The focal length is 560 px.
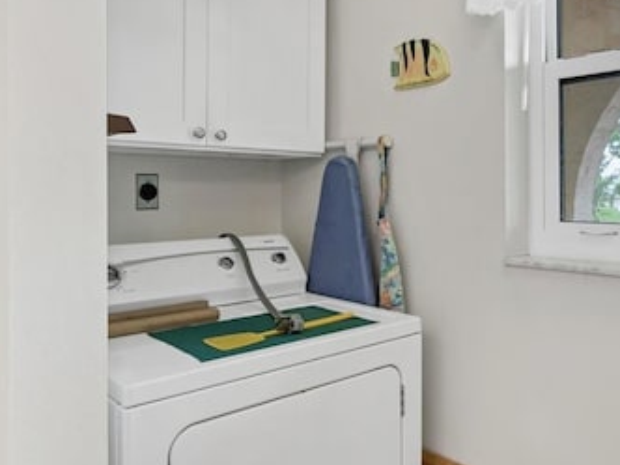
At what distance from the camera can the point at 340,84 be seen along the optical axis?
2123mm

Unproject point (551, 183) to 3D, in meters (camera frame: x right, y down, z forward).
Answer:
(0.72, -0.14, 1.56)

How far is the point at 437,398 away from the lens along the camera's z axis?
1818 millimetres

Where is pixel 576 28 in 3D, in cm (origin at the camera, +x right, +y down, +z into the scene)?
(78, -60, 152)

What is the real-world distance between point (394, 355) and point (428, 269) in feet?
1.14

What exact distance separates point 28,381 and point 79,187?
33 centimetres

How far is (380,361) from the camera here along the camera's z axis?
1.57 meters

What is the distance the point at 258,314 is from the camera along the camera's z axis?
180 centimetres

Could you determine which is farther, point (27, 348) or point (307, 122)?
point (307, 122)

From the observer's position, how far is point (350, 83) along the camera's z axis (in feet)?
6.82

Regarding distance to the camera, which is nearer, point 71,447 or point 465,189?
point 71,447

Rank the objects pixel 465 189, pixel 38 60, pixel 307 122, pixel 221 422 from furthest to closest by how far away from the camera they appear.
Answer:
1. pixel 307 122
2. pixel 465 189
3. pixel 221 422
4. pixel 38 60

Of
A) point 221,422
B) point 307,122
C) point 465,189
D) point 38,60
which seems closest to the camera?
point 38,60

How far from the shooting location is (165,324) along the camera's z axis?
1.64m

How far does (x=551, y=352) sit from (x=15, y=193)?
4.26 feet

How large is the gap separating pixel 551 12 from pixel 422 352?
1.16 meters

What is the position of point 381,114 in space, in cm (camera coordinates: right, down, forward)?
(26, -42, 195)

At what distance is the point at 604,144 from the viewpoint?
4.80ft

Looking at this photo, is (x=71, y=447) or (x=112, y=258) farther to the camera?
(x=112, y=258)

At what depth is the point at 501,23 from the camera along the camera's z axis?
1551 mm

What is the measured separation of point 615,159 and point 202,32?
1317 mm

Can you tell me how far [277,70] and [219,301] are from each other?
0.82 meters

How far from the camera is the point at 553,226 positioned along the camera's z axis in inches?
61.4
